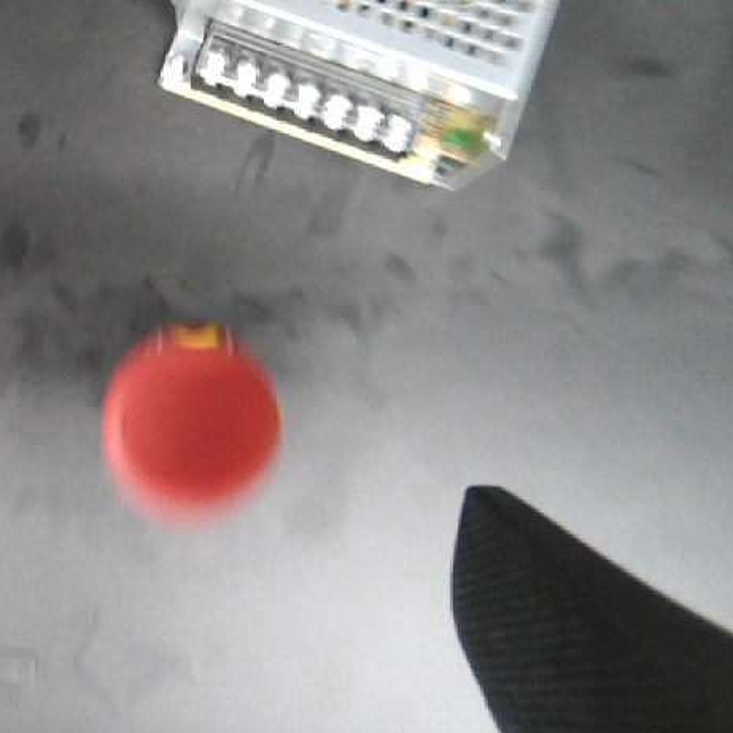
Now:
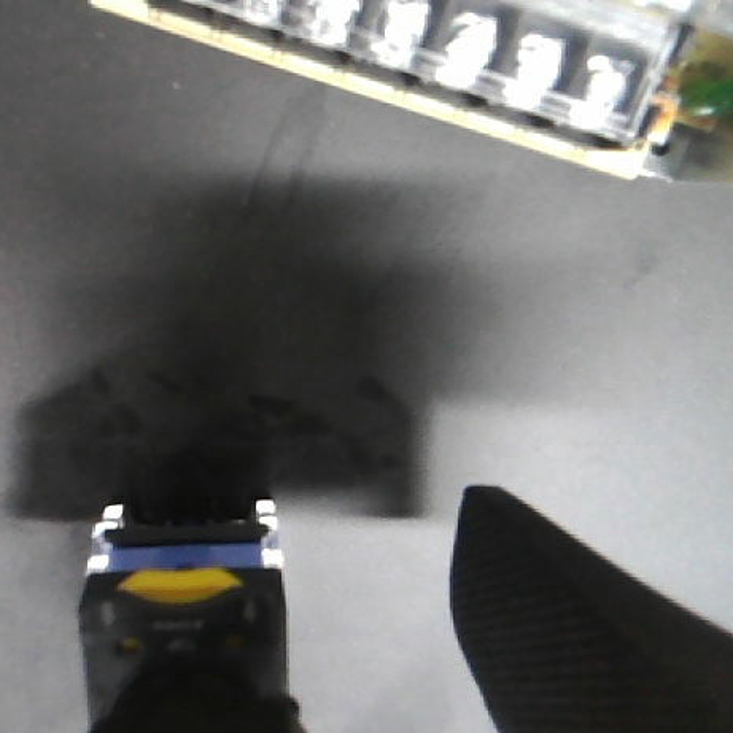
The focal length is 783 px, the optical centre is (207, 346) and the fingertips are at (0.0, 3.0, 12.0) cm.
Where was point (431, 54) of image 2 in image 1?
[321, 111]
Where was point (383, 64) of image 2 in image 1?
[300, 116]
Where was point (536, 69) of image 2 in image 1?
[367, 118]
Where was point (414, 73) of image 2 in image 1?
[313, 120]
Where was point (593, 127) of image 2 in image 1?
[398, 149]
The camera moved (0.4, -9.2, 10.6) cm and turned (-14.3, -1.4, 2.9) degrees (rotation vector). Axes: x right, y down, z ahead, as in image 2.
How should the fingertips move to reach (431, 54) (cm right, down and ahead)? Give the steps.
Same point in image 1: (321, 111)
Lens distortion: small
Corrected for the turn = (321, 111) rotated by (14.3, 1.4, -2.9) degrees = (337, -133)
Disparity in y = -133 - 54 = -187 px
Pixels from centre = -133 - 346 = -479 px
Depth = (focal length × move down - pixels from centre × move ahead) / disparity = (783 × (-9.2) - (-479) × 10.6) / (-187) = (-7203.6 - (-5077.4)) / (-187) = -2126.2 / (-187) = 11.4 cm
Right of the camera = (x - centre x) × depth / focal length = (431 - 207) × 11.4 / 783 = 3.3 cm
Down from the camera = (y - centre y) × depth / focal length = (54 - 346) × 11.4 / 783 = -4.3 cm
Offset = (right, down, depth) - fingertips = (3.3, -4.3, 11.4) - (0.0, 3.0, 12.0) = (3.3, -7.3, -0.6) cm
Between the fingers? no
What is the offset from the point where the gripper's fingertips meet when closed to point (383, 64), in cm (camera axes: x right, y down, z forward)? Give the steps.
Same point in image 1: (300, 116)
Lens distortion: small
Corrected for the turn = (300, 116) rotated by (14.3, 1.4, -2.9) degrees = (313, -125)
Disparity in y = -125 - 64 = -189 px
Pixels from centre = -125 - 346 = -471 px
Depth = (focal length × move down - pixels from centre × move ahead) / disparity = (783 × (-9.2) - (-471) × 10.6) / (-189) = (-7203.6 - (-4992.6)) / (-189) = -2211 / (-189) = 11.7 cm
Right of the camera = (x - centre x) × depth / focal length = (383 - 207) × 11.7 / 783 = 2.6 cm
Down from the camera = (y - centre y) × depth / focal length = (64 - 346) × 11.7 / 783 = -4.2 cm
Offset = (right, down, depth) - fingertips = (2.6, -4.2, 11.7) - (0.0, 3.0, 12.0) = (2.6, -7.2, -0.3) cm
Between the fingers? no
